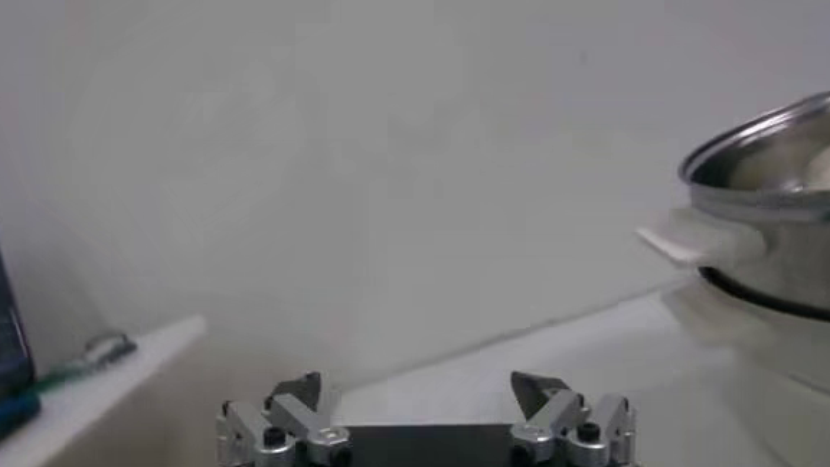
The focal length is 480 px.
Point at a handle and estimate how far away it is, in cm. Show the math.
Pixel: (699, 239)
Edge pixels: (640, 237), (762, 237)
Size in the image = 762 - 640 = 122 px
Actual size ≈ 7.4 cm
Depth = focal length · actual size / size in the image = 480 · 7.4 / 122 = 29.1 cm
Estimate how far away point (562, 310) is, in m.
0.672
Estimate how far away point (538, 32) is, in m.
0.569
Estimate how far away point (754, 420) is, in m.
0.366
